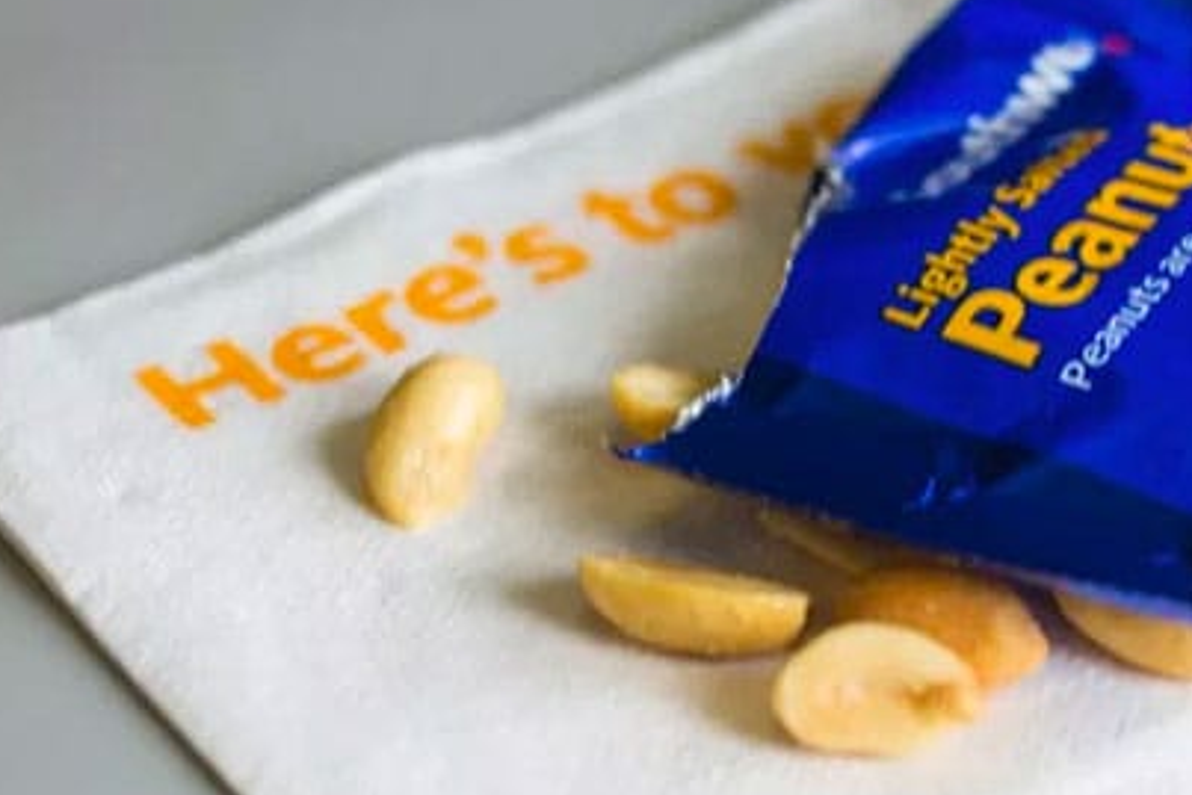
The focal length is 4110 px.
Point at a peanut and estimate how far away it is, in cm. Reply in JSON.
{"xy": [693, 607], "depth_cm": 32.0}
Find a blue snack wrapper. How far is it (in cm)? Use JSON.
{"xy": [1152, 264], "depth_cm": 34.3}
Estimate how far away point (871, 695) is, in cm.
31.4
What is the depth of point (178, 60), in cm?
40.4
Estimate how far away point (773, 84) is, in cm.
39.6
